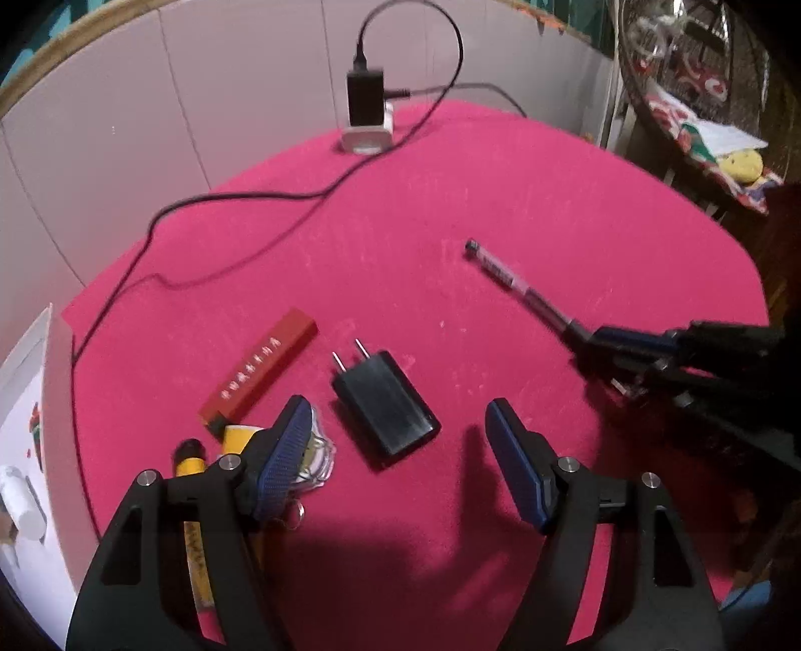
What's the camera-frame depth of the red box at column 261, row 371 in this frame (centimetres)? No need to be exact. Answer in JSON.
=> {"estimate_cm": 14}
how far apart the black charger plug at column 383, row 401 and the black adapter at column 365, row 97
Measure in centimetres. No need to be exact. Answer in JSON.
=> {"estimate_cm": 30}
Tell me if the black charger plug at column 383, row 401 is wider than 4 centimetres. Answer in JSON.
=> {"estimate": false}
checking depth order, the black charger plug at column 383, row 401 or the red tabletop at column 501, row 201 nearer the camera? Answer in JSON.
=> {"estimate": "black charger plug"}
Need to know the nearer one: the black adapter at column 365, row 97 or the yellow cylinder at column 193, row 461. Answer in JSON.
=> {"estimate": "yellow cylinder"}
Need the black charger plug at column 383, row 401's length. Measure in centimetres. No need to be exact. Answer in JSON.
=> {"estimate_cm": 4}
